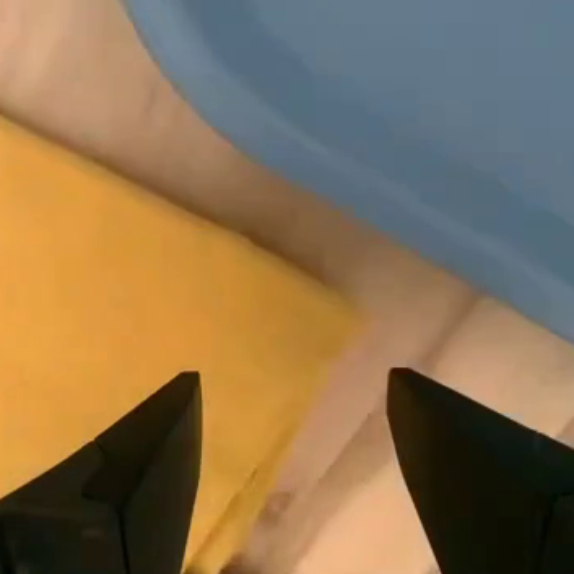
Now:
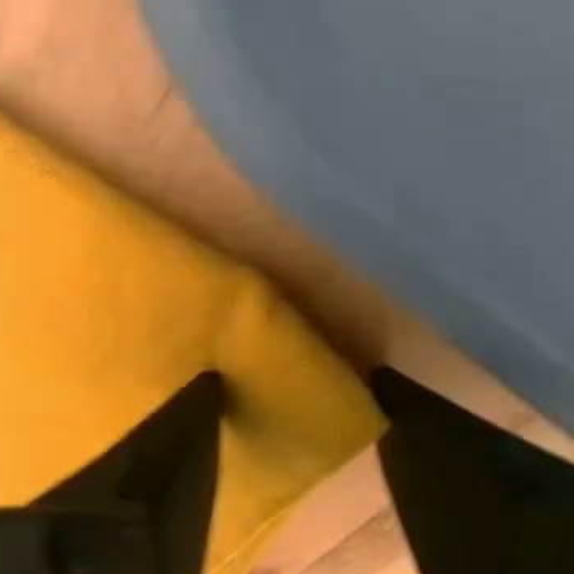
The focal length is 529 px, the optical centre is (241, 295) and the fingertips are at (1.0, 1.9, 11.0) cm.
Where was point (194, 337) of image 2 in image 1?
[190, 288]
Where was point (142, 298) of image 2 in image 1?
[149, 259]
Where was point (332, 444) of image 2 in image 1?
[317, 354]
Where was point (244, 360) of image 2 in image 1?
[234, 300]
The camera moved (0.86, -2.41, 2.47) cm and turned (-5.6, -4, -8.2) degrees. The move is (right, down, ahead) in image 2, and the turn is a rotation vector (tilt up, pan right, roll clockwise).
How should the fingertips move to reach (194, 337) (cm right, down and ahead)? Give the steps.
Same point in image 1: (190, 288)
Lens distortion: small
Corrected for the turn = (190, 288) rotated by (5.6, 4, 8.2) degrees = (232, 232)
Shift in y = 232 - 337 = -105 px
Pixels from centre = 232 - 295 = -63 px
Depth = (focal length · move down - pixels from centre · move ahead) / shift = (529 · (-2.41) - (-63) · 2.47) / (-105) = (-1274.89 - (-155.61)) / (-105) = -1119.28 / (-105) = 10.7 cm
Right of the camera = (x - centre x) · depth / focal length = (194 - 241) · 10.7 / 529 = -1.0 cm
Down from the camera = (y - centre y) · depth / focal length = (337 - 295) · 10.7 / 529 = 0.8 cm
From the fingertips = (right, down, depth) - fingertips = (-1.0, 0.8, 10.7) - (1.0, 1.9, 11.0) = (-2.0, -1.1, -0.3) cm
Is that point where the fingertips would close? maybe
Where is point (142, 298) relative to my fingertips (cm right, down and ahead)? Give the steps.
Same point in image 1: (149, 259)
Lens distortion: small
Corrected for the turn = (149, 259) rotated by (5.6, 4, 8.2) degrees = (195, 197)
Shift in y = 197 - 298 = -101 px
Pixels from centre = 197 - 295 = -98 px
Depth = (focal length · move down - pixels from centre · move ahead) / shift = (529 · (-2.41) - (-98) · 2.47) / (-101) = (-1274.89 - (-242.06)) / (-101) = -1032.83 / (-101) = 10.2 cm
Right of the camera = (x - centre x) · depth / focal length = (142 - 241) · 10.2 / 529 = -1.9 cm
Down from the camera = (y - centre y) · depth / focal length = (298 - 295) · 10.2 / 529 = 0.1 cm
From the fingertips = (right, down, depth) - fingertips = (-1.9, 0.1, 10.2) - (1.0, 1.9, 11.0) = (-2.9, -1.8, -0.8) cm
Is that point where the fingertips would close? no
